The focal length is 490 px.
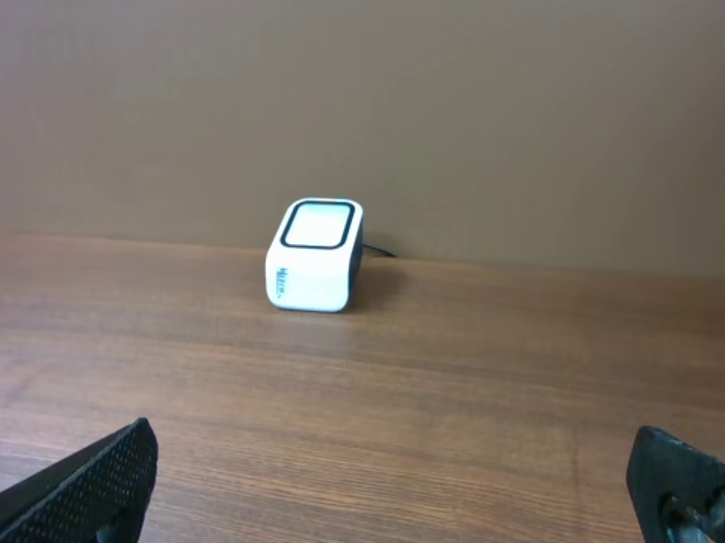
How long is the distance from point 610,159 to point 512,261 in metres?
0.17

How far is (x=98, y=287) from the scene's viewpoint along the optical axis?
59.4 cm

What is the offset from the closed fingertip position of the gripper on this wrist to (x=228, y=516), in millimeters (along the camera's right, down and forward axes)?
(-87, 115, 208)

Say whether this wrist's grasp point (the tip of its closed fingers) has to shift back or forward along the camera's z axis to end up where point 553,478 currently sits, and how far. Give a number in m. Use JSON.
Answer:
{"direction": "forward", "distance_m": 0.218}

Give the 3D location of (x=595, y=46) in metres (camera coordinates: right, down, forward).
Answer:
(0.241, -0.233, 0.486)

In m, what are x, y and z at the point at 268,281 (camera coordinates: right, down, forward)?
(-0.097, 0.010, 0.520)

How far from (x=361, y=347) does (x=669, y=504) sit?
1.267 feet

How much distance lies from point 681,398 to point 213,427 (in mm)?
367

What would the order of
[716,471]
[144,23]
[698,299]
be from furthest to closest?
[144,23]
[698,299]
[716,471]

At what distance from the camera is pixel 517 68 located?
0.51 metres

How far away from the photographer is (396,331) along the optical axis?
0.48 metres

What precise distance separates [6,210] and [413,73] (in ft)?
2.10

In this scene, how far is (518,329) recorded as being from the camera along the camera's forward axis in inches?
18.72

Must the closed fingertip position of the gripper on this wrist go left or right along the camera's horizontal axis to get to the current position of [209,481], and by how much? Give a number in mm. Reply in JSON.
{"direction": "left", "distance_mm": 106}

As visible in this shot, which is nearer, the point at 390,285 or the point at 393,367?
the point at 393,367

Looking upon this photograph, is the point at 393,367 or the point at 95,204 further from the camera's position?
the point at 95,204

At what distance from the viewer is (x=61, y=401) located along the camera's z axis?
0.41 metres

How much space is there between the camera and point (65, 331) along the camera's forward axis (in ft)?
1.66

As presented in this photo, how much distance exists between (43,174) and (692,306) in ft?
2.79

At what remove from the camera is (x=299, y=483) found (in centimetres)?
32.2

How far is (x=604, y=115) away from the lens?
512 millimetres

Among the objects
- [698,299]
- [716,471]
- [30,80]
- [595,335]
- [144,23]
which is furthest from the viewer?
[30,80]

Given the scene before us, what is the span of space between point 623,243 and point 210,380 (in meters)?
0.48

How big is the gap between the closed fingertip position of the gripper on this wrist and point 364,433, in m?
0.28

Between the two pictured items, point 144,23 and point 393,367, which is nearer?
point 393,367

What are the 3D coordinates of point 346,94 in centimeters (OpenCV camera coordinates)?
(-1.7, -20.6, 56.9)

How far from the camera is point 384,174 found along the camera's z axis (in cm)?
60.1
